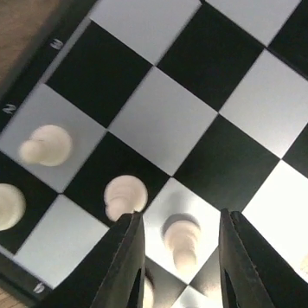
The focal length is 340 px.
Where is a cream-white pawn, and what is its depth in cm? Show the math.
Position in the image: (184, 243)
Opposite edges: (182, 220), (182, 273)
Apparent span = 273 − 220 = 53 px
Physical span ≈ 2.1 cm
Distance = focal length × physical span ÷ apparent span = 340 × 2.1 ÷ 53 = 13.5 cm
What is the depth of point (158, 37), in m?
0.135
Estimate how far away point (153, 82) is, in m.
0.135
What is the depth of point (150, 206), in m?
0.135
